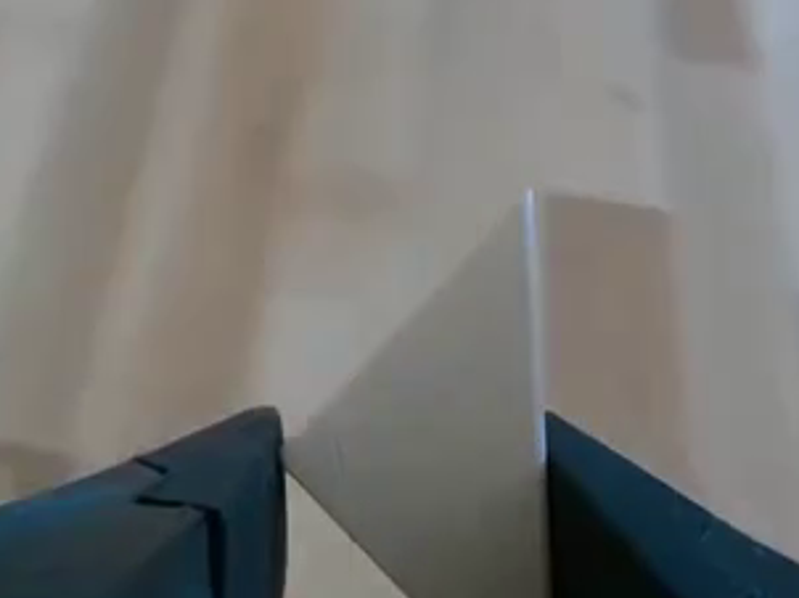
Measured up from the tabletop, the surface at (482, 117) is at 0.0 centimeters.
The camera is 24.1 centimeters above the tabletop.
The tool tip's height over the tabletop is 13.7 centimeters.
